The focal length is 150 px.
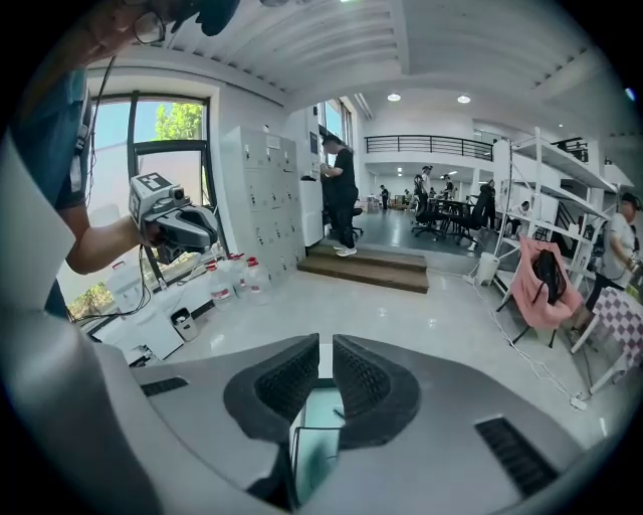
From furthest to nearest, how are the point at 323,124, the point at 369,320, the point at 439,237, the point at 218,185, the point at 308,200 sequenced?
1. the point at 323,124
2. the point at 439,237
3. the point at 308,200
4. the point at 218,185
5. the point at 369,320

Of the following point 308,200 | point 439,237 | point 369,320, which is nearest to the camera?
point 369,320

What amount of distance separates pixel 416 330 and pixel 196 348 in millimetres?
2091

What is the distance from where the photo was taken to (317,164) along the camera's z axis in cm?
322.6

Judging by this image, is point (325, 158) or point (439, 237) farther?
point (325, 158)

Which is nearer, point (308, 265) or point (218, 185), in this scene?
point (218, 185)

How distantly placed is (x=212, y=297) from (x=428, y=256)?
3064 mm

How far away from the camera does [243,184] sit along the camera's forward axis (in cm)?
139.7

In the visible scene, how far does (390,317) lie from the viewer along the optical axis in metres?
1.427

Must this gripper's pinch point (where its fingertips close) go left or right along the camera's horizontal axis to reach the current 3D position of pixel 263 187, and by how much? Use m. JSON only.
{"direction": "left", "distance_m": 0.722}

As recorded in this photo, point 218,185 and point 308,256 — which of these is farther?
point 308,256

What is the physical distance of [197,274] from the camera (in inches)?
59.51

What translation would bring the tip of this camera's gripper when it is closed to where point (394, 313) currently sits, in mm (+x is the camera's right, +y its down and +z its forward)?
(721, 510, 1360)

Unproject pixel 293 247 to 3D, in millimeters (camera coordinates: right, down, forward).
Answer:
(-494, -178, 2281)

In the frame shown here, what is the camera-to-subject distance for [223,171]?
1.469 metres

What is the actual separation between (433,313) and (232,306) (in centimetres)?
230.0

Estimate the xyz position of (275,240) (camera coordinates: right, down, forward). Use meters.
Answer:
(-0.660, -0.245, 1.921)

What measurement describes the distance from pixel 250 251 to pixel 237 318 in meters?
0.782

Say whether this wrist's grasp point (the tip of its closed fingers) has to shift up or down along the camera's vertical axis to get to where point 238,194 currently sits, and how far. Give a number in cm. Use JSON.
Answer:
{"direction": "up", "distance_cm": 78.0}

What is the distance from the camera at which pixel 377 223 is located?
3956 millimetres

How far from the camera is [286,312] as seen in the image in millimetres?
1563

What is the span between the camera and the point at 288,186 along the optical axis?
196.4cm

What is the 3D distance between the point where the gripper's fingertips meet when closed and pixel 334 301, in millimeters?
1667

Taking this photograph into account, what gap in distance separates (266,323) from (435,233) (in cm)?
348.3

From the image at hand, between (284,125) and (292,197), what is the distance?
1544 mm

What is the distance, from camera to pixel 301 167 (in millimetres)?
2401

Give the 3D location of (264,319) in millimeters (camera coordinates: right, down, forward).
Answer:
(-642, 624, 1461)
